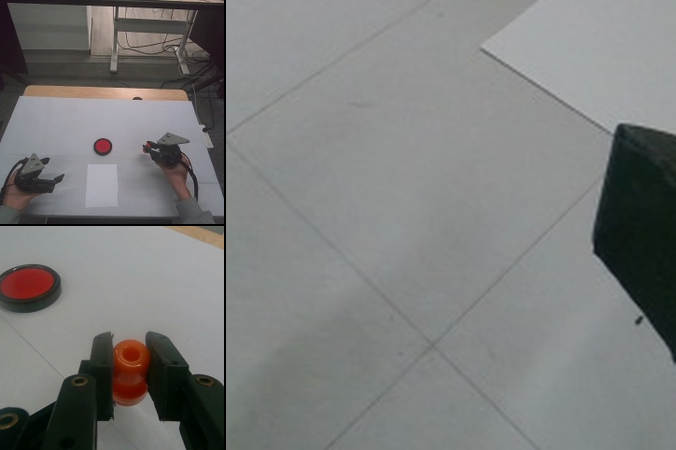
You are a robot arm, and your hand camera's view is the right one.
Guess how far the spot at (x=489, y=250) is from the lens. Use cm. about 16.3 cm
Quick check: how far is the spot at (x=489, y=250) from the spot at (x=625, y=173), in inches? about 2.6 in
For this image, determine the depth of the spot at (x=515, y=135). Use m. about 0.185 m
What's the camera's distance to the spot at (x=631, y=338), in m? about 0.157 m
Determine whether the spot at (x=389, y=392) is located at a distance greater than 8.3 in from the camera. nope
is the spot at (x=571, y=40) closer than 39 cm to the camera yep
